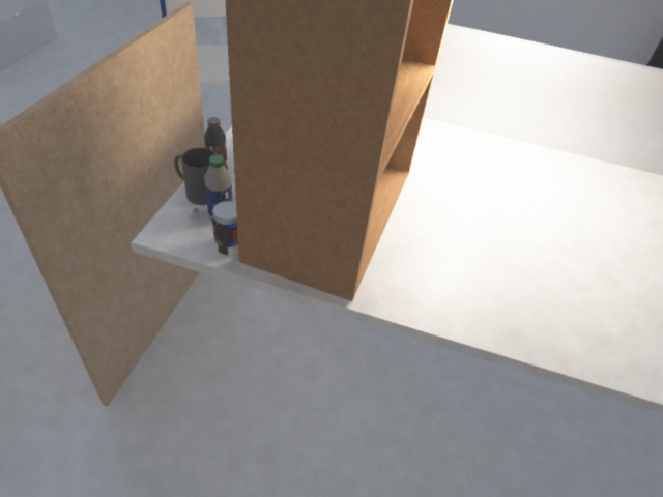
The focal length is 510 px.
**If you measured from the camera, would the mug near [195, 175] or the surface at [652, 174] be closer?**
the mug near [195, 175]

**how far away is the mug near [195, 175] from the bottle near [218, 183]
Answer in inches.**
3.5 inches

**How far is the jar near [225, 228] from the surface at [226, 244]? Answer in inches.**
1.9 inches

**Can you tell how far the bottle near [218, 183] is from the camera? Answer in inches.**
44.2 inches

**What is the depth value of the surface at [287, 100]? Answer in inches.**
31.8 inches

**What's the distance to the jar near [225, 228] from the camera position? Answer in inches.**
42.1 inches

